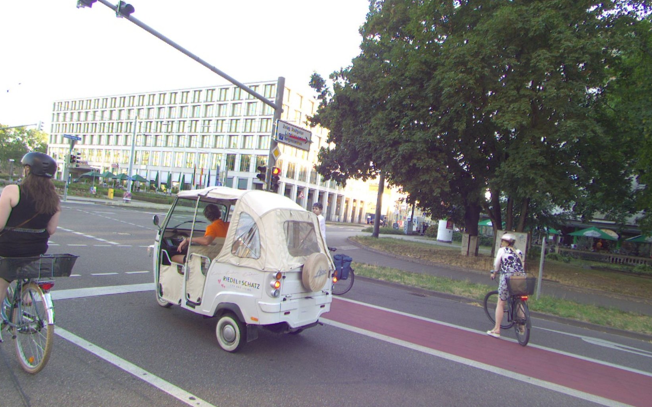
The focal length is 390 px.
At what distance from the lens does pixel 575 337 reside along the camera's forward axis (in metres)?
7.29

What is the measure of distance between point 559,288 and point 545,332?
742 centimetres

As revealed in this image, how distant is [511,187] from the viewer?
1579 cm

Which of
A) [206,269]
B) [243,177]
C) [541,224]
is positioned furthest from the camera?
[243,177]

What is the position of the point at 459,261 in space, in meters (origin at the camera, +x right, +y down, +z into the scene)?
(5.87, 2.44, 17.04)

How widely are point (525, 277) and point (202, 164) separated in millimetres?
68420

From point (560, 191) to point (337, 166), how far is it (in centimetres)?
955

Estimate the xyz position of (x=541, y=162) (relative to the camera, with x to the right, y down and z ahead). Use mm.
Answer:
(6396, -1181, 11651)

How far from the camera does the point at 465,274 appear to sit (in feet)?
48.1

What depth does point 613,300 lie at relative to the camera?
12.1 m

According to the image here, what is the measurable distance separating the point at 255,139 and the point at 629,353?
225 feet

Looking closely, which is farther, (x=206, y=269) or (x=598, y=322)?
(x=598, y=322)

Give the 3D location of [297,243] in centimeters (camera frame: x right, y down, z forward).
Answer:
(-39, 53, 535)

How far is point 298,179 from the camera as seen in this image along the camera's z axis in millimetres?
76109

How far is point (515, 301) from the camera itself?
6.11 meters

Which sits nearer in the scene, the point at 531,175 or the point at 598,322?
the point at 598,322

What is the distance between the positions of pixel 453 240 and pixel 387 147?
94.4ft

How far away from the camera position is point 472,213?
21.3m

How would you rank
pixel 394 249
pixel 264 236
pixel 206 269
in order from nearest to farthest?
pixel 264 236
pixel 206 269
pixel 394 249

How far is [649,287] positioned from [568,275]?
2626 millimetres

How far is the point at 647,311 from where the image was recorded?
10803mm

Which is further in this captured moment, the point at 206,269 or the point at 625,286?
the point at 625,286

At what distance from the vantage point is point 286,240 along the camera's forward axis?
14.1ft
